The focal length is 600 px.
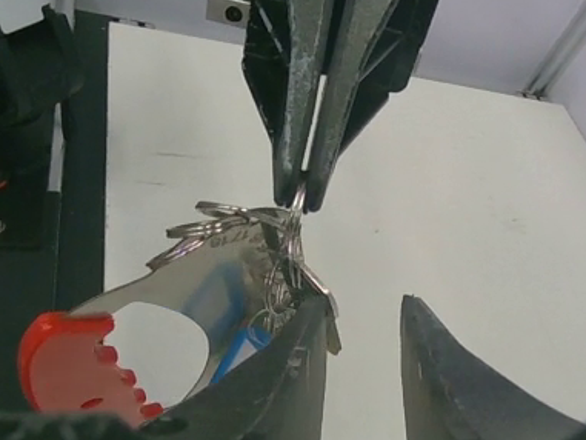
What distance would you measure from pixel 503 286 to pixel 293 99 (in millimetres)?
546

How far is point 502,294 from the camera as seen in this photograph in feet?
2.087

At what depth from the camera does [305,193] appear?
0.542ft

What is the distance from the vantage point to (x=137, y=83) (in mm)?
685

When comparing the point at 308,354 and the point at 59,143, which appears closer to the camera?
the point at 308,354

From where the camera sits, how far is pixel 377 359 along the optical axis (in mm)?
537

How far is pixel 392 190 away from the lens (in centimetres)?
69.4

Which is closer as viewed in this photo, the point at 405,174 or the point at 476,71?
the point at 405,174

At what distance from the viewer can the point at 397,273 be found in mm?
612

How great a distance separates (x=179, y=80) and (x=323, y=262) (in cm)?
28.0

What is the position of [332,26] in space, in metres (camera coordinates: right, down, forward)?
(0.011, -0.053, 0.166)

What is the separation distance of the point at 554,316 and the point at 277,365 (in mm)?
619

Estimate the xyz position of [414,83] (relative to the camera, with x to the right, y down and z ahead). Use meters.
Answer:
(0.176, -0.196, 0.859)

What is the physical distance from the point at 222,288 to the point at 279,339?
0.230 ft

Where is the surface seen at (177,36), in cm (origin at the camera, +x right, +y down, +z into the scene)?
(-13.8, -22.4, 76.2)

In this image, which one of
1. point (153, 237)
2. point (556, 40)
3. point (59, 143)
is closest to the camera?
point (153, 237)

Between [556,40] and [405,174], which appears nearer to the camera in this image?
[405,174]

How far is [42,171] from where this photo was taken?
55.6 centimetres

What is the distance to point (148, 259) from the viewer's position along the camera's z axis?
1.775 ft

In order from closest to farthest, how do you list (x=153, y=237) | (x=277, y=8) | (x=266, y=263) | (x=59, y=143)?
1. (x=266, y=263)
2. (x=277, y=8)
3. (x=153, y=237)
4. (x=59, y=143)

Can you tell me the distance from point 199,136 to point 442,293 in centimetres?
30.6

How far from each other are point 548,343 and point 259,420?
23.91 inches

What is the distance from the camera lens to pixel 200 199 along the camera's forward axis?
0.601 meters
